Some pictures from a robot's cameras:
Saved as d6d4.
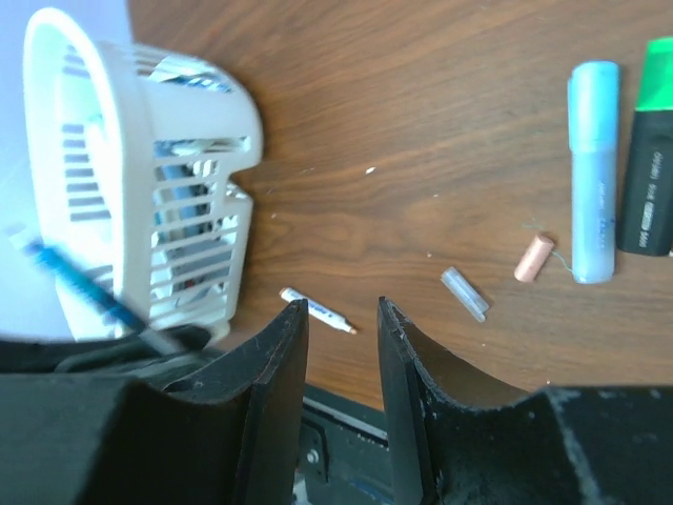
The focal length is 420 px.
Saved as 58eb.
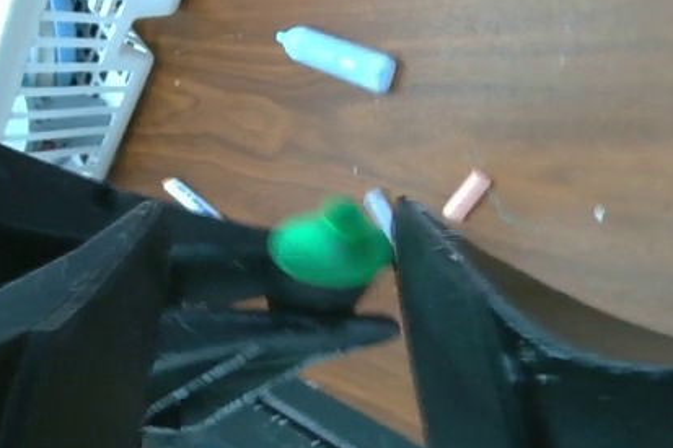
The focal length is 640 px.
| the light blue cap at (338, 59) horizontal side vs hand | Right. |
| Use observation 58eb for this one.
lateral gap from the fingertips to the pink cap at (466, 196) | Right 4.0 inches. |
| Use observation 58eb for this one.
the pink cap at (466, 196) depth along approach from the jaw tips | 4.6 inches. |
